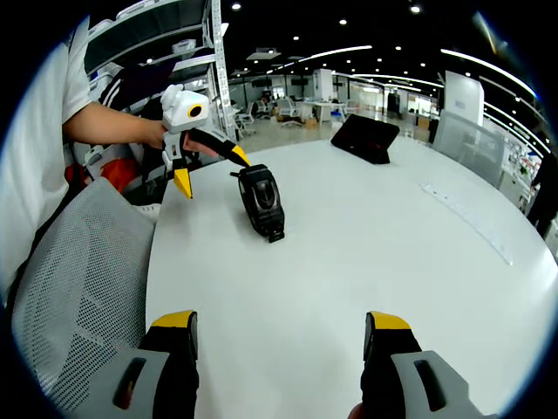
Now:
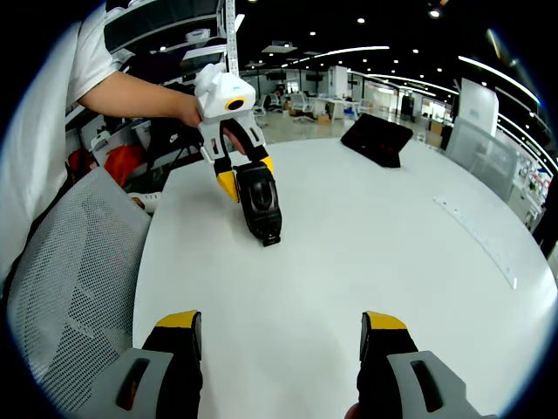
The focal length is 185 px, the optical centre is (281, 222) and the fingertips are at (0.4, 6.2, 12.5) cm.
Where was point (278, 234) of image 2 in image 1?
[282, 230]
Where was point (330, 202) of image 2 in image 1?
[325, 199]
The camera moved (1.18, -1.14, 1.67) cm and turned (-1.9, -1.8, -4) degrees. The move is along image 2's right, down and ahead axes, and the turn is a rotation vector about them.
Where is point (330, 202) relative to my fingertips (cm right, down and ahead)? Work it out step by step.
In image 1: (325, 199)
Lens distortion: small
With the camera's turn undone = (325, 199) rotated by (1.9, 1.8, 4) degrees = (333, 196)
Disparity in y = 196 - 202 = -6 px, too small to triangulate
Depth by eye ≈ 30.7 cm
Right of the camera ≈ 8.3 cm
Down from the camera ≈ -3.5 cm
Offset = (right, down, depth) - fingertips = (8.3, -3.5, 30.7) - (0.4, 6.2, 12.5) = (7.9, -9.7, 18.2) cm
Between the fingers? no
